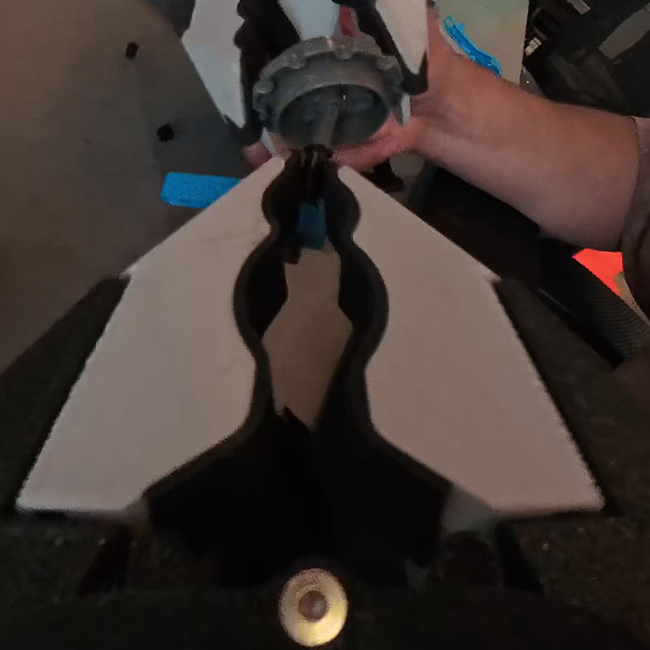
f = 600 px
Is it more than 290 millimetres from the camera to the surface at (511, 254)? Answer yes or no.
yes

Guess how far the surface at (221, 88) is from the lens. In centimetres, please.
16.1 centimetres

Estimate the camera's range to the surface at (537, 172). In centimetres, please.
37.5 centimetres

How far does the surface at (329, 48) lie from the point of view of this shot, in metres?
0.135 metres

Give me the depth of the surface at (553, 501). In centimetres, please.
6.9 centimetres

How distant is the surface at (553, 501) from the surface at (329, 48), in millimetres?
110 millimetres

